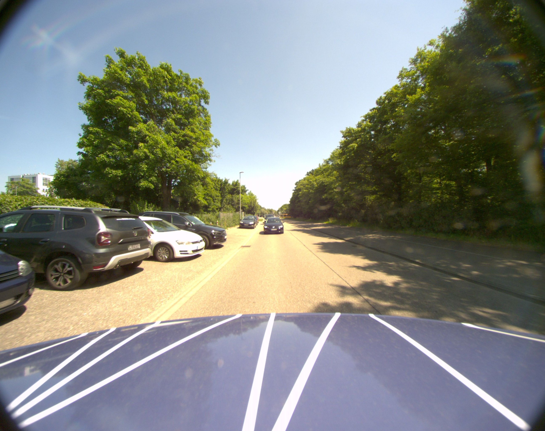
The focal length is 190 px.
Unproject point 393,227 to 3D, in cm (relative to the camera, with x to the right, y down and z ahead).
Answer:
(952, 77, 1516)

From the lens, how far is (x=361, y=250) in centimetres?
920

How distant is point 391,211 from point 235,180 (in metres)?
59.2

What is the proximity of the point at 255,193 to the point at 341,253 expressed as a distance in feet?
209

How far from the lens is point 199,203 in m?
17.8

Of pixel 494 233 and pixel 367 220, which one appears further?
pixel 367 220

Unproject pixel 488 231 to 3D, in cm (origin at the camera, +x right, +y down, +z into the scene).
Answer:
(1138, 74, 1012)

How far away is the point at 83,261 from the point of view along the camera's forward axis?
3.68 m

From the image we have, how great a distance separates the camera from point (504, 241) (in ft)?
27.6

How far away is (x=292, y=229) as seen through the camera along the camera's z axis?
71.9 feet

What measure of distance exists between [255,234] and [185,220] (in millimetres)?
8961

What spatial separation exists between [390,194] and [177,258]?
20709 mm

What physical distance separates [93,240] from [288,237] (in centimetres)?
1156

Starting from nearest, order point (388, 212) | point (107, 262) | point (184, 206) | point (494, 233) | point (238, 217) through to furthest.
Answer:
point (107, 262) < point (494, 233) < point (388, 212) < point (184, 206) < point (238, 217)

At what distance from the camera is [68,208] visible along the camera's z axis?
835cm

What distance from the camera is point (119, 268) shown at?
13.8 ft

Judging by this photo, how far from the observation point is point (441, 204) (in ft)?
39.2

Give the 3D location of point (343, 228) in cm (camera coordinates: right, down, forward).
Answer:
(751, 116, 2046)

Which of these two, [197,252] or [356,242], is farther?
[356,242]

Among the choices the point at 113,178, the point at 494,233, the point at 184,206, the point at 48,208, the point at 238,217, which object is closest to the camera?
the point at 48,208

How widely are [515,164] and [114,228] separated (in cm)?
1573

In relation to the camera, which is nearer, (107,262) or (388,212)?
(107,262)

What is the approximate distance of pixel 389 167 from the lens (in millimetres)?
16556
